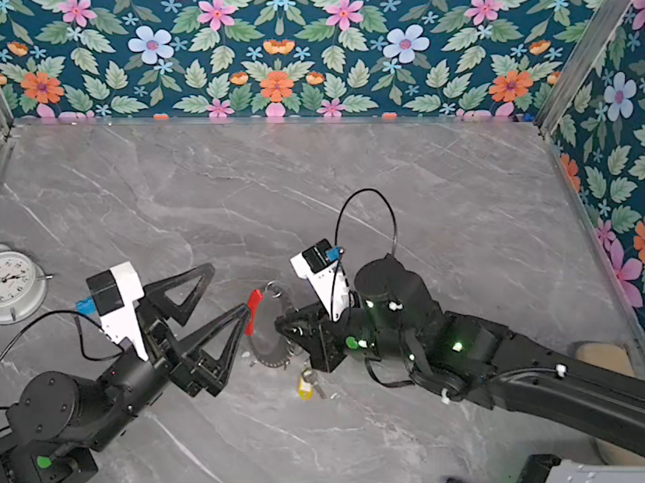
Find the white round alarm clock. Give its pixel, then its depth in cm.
(5, 284), 94.5 cm
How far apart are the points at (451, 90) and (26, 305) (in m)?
0.934
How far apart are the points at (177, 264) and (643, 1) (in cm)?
92.8
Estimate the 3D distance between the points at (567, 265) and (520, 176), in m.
0.210
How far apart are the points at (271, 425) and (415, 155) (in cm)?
60.9
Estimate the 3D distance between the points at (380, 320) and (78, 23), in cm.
79.6
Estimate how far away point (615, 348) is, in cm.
88.9
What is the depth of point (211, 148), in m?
1.192
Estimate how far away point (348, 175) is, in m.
1.146
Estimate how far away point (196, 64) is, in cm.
116.5
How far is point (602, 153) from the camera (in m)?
1.094
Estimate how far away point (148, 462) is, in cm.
81.3
